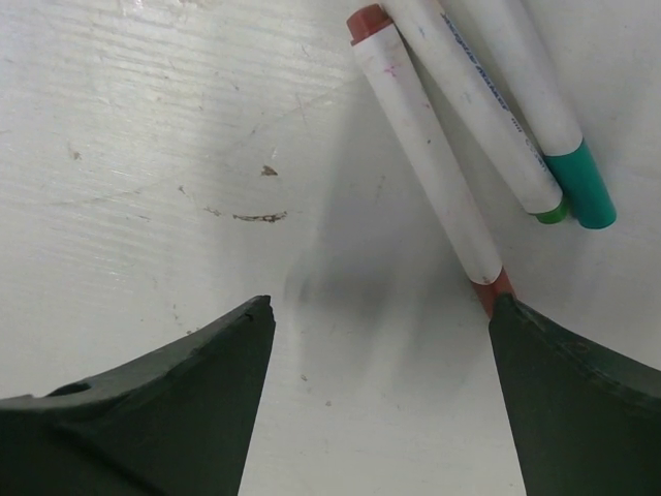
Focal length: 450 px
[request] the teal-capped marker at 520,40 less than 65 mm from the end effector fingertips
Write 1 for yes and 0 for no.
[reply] 0
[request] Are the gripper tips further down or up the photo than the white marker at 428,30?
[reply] down
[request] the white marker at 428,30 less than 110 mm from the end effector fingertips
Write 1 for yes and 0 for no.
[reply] 1
